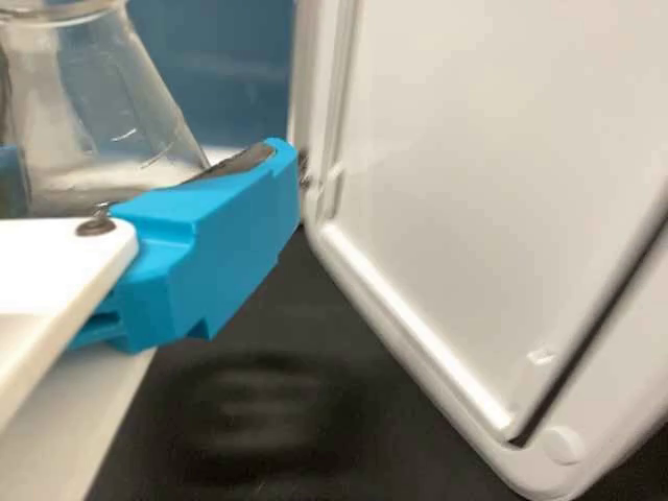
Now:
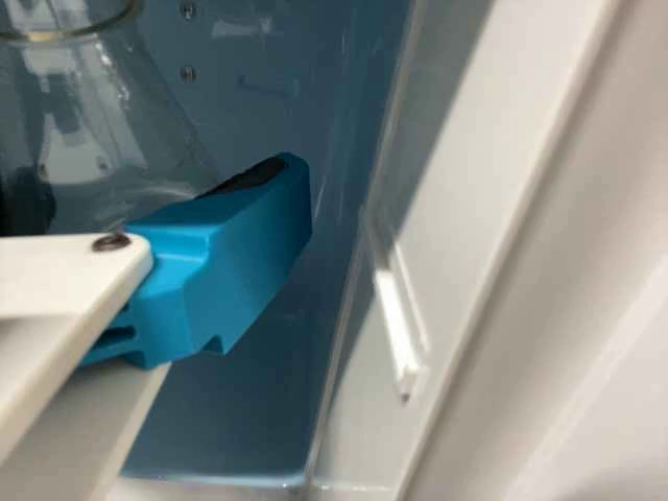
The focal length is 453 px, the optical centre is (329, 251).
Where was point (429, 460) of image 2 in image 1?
[309, 17]
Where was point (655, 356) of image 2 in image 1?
out of view
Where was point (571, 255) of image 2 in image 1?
out of view
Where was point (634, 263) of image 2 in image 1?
out of view
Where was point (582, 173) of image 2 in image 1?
out of view
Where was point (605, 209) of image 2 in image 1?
out of view
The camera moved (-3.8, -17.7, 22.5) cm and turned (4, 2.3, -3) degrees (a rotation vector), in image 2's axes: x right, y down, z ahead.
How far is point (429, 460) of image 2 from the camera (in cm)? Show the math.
Match in image 1: (309, 17)
Lens distortion: small
With the camera's turn undone = (309, 17) rotated by (-4, -2.3, 3) degrees = (303, 54)
Disparity in y = 54 − 460 = -406 px
Pixels from centre = 54 − 251 = -197 px
Depth = (focal length × move down − pixels from centre × move ahead) ÷ disparity = (453 × (-17.7) − (-197) × 22.5) ÷ (-406) = (-8018.1 − (-4432.5)) ÷ (-406) = -3585.6 ÷ (-406) = 8.8 cm
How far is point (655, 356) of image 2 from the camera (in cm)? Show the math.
Match in image 1: out of view, so can't triangulate
Depth by eye ≈ 5.8 cm
